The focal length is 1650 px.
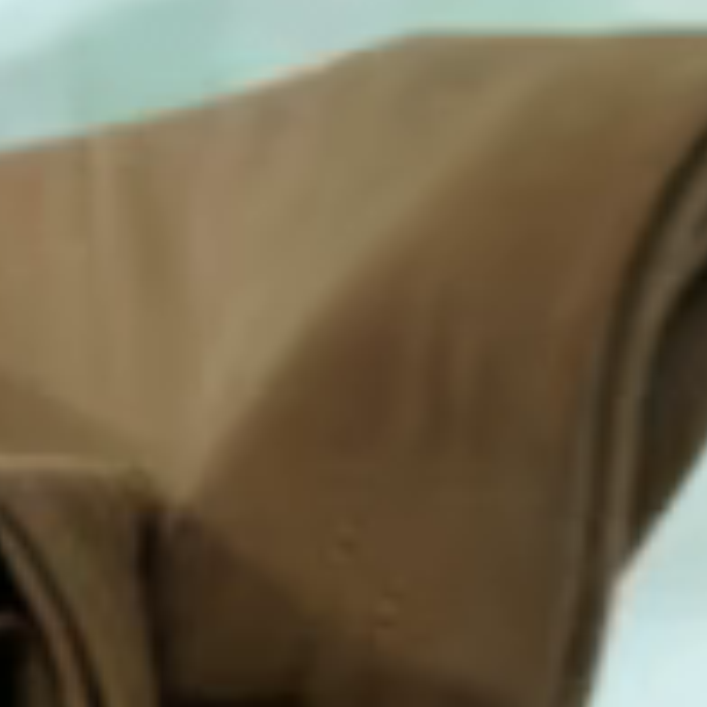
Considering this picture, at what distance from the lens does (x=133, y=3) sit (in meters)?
0.339

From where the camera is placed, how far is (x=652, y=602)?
30.4 cm

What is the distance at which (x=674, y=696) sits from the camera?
11.97 inches

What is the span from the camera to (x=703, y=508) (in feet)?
0.977

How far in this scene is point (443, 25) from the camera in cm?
30.8

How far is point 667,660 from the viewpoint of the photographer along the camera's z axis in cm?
30.4
